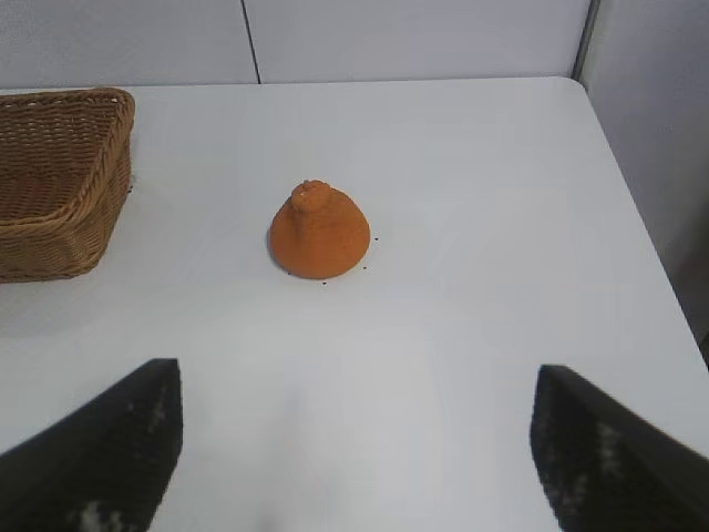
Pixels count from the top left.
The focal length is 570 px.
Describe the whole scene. A white tabletop fills most of the view, with pale grey panels behind it and on the right. An orange-brown object, wide at the base and narrowing to a knobby top, sits on the table, and part of a brown wicker basket is visible at the left edge. Two dark, blurry gripper fingers reach in from the bottom corners.
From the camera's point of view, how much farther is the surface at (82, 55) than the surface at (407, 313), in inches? 11.7
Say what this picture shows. A rounded orange-brown object with a small knobby top sits on a white table, with a brown woven basket at the left and dark gripper fingers in the lower corners.
